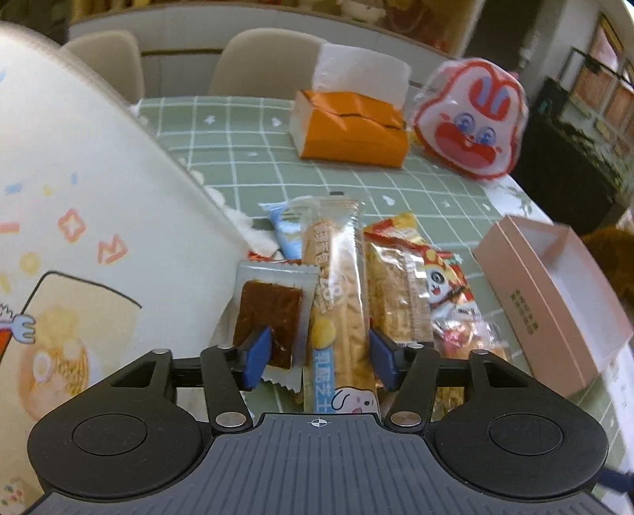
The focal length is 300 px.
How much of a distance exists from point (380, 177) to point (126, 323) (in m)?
0.345

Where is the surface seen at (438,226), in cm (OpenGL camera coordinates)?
(14.8, 4.3, -34.1)

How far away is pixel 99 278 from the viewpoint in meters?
0.100

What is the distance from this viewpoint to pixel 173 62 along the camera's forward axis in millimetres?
829

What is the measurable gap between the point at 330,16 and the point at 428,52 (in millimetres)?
480

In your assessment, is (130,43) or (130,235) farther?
(130,43)

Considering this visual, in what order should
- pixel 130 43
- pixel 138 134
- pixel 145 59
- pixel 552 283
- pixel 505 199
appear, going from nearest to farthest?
pixel 138 134
pixel 552 283
pixel 505 199
pixel 130 43
pixel 145 59

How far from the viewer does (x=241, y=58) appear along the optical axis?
2.326ft

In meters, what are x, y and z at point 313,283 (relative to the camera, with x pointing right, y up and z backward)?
(-0.002, -0.012, -0.156)

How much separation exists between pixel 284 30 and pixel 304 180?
71.7cm

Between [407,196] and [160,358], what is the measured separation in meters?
0.346

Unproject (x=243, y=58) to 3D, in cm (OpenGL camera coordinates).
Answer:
(-21.8, 59.9, -70.9)

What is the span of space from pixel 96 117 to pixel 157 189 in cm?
5.2

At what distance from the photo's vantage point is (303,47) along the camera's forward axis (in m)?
0.733

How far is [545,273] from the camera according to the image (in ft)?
0.728

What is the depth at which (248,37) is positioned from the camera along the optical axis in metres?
0.671

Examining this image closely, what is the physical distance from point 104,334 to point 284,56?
91.3 cm

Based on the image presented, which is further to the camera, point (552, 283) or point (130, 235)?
point (552, 283)

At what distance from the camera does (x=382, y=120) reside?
0.366 meters

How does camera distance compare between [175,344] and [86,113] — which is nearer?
[86,113]

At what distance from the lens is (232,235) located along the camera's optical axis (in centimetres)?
18.9

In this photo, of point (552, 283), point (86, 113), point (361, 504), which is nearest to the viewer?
point (361, 504)

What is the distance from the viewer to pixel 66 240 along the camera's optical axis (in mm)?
86
